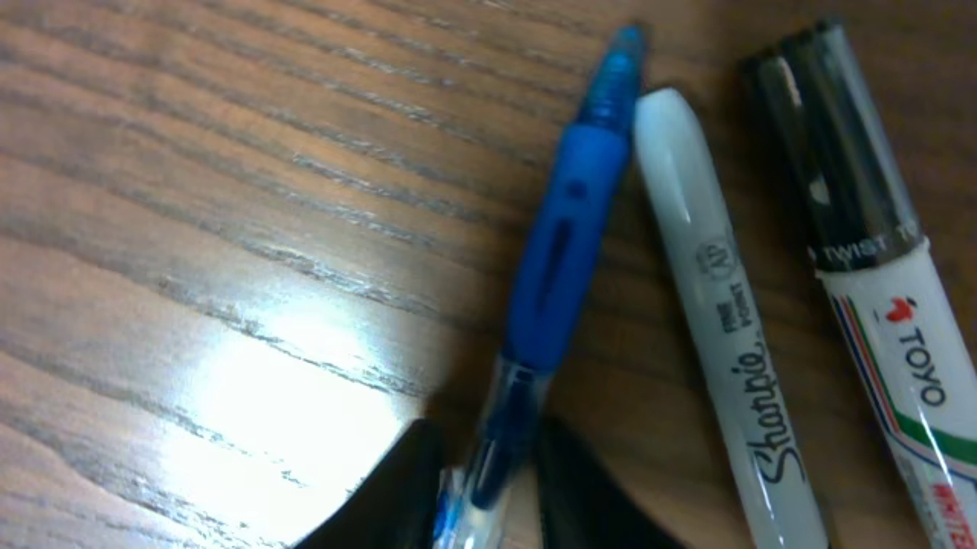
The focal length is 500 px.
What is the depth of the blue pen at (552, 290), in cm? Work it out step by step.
True size ≈ 1.2 cm
Endpoints: (517, 279), (582, 300)
Apparent size = sqrt((582 - 517)^2 + (300 - 279)^2) = 68 px
Distance = focal length * true size / apparent size = 500 * 1.2 / 68 = 8.8 cm
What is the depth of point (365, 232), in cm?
9.2
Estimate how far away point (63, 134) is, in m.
0.09
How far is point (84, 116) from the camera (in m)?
0.09
